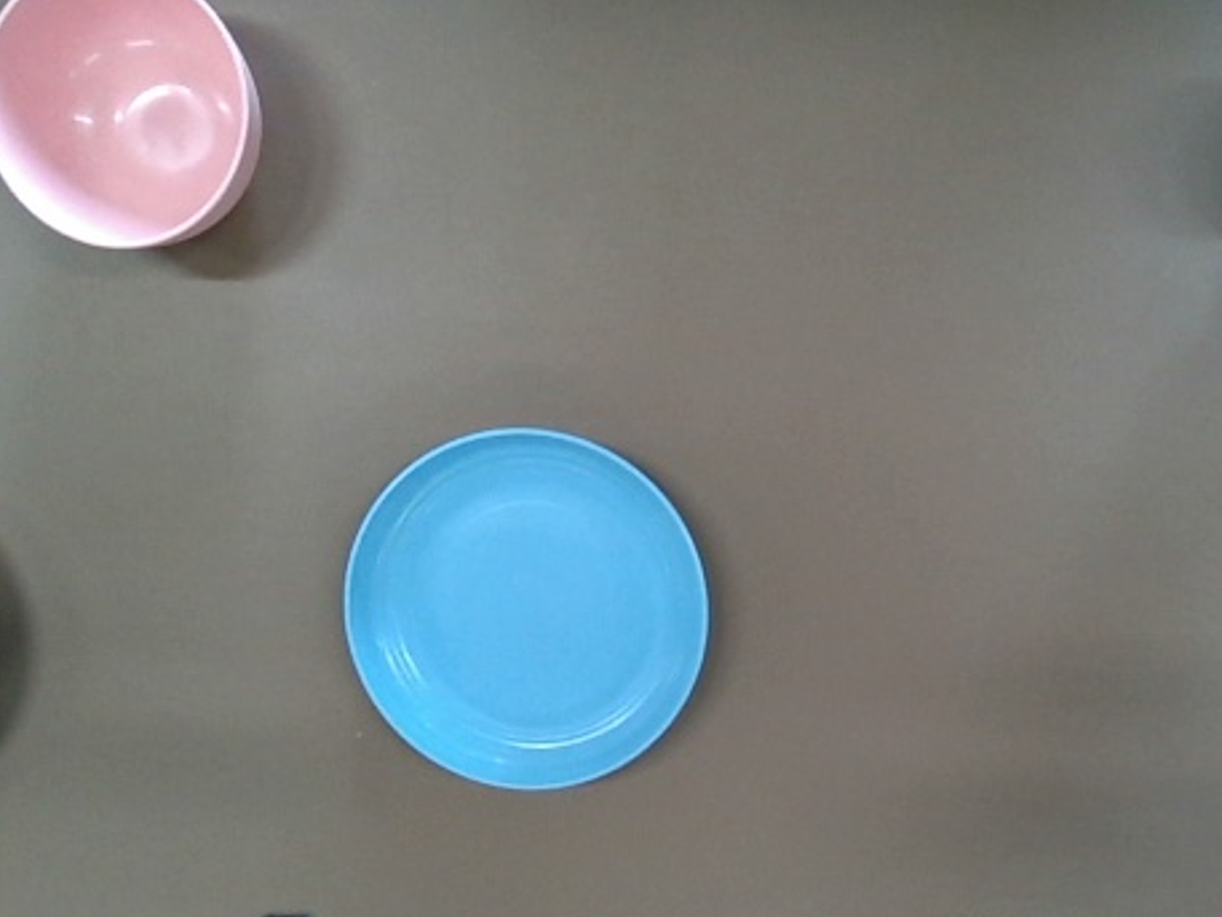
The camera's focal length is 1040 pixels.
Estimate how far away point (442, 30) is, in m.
0.542
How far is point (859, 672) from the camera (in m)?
0.580
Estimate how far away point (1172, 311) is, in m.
0.545
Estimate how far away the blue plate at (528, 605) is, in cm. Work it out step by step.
Actual size ≈ 19.9 cm
Opposite edges: (346, 608), (707, 608)
Apparent size = 707 - 346 = 361 px
Depth = focal length · actual size / apparent size = 1040 · 19.9 / 361 = 57.3 cm
